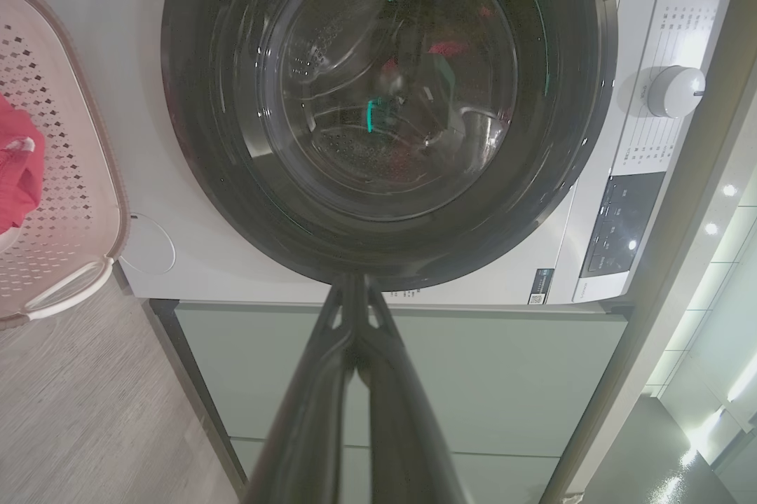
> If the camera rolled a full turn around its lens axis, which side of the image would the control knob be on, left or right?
right
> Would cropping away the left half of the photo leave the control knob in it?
yes
